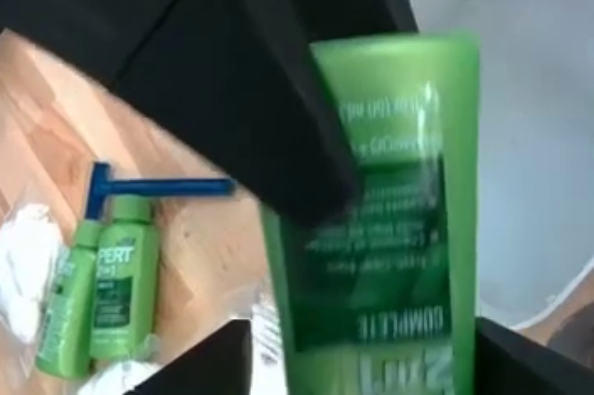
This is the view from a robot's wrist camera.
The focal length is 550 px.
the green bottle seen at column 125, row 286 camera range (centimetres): 31.6
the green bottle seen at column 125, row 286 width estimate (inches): 1.3
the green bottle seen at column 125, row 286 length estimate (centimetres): 9.6
